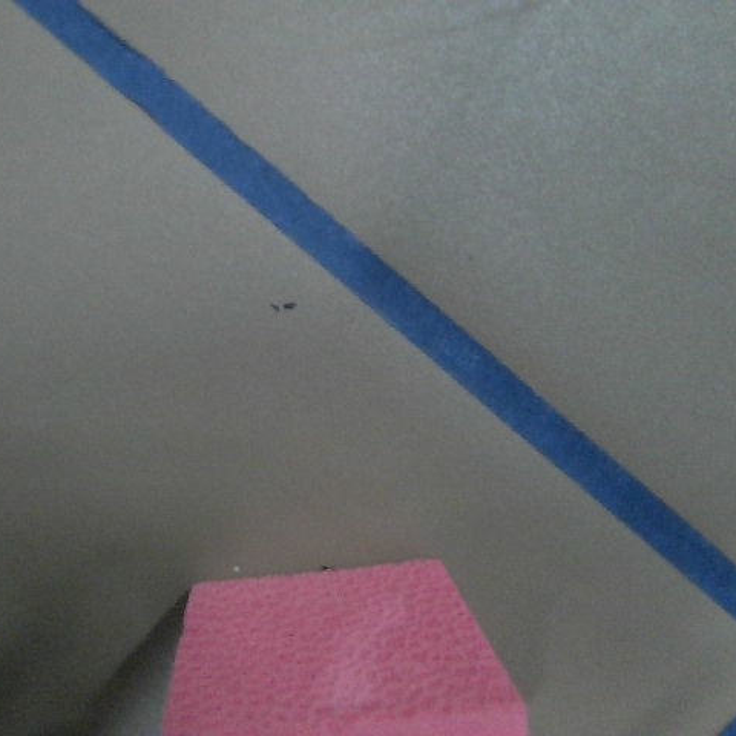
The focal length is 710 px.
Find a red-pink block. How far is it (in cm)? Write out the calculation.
Location: (367, 650)
Edges: (178, 648), (489, 648)
Span in pixels = 489 - 178 = 311 px
Physical span ≈ 6.2 cm
Distance from the camera = focal length · physical span / span in pixels = 710 · 6.2 / 311 = 14.2 cm
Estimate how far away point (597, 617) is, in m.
0.174
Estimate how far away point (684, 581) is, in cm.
17.2
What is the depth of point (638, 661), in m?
0.175
